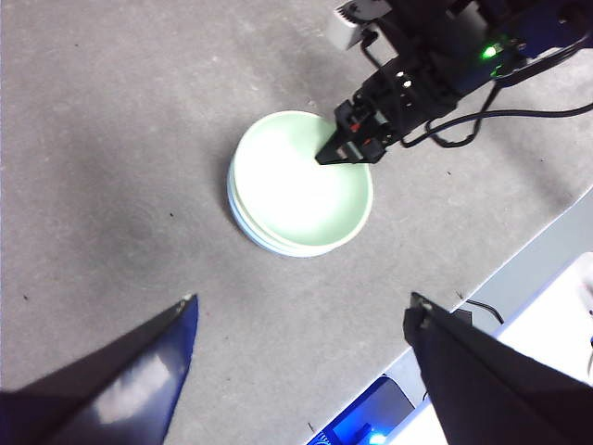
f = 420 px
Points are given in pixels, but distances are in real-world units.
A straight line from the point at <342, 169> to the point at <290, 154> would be 6.0 centimetres long.
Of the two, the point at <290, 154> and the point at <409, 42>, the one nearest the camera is the point at <409, 42>.
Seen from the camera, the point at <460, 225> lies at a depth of 52.7 centimetres.
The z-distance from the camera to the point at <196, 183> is 46.2 centimetres.
